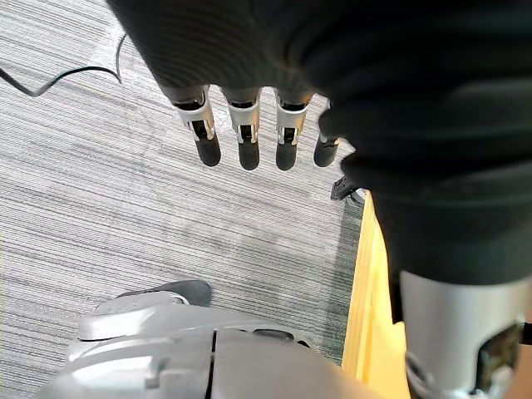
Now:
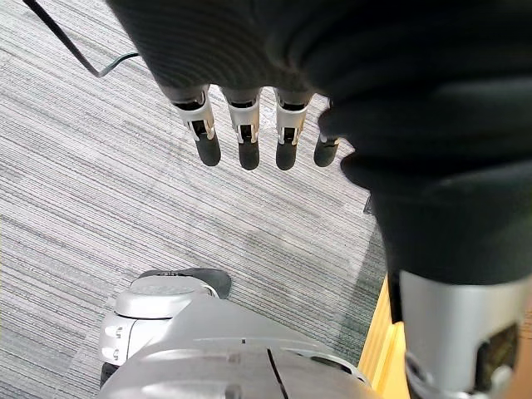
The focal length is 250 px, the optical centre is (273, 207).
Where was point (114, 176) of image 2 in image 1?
[70, 203]
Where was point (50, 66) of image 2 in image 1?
out of view
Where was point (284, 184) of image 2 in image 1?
[250, 184]
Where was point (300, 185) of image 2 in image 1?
[266, 182]
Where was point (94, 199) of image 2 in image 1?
[52, 229]
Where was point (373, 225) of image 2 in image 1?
[343, 210]
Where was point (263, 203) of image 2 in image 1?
[232, 205]
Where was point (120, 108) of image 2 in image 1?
[66, 131]
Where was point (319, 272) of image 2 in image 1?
[298, 264]
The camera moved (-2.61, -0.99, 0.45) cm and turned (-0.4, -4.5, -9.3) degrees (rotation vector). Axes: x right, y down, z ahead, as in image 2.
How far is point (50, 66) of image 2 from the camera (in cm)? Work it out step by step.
In image 1: out of view, so can't triangulate
Depth by eye ~ 55.2 cm
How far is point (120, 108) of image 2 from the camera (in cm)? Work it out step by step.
In image 1: (66, 131)
Lens distortion: small
Without the rotation = (66, 131) rotated by (0.4, 4.5, 9.3) degrees = (111, 104)
Parallax in x = 111 - 120 = -9 px, too small to triangulate
Depth by eye ~ 56.9 cm
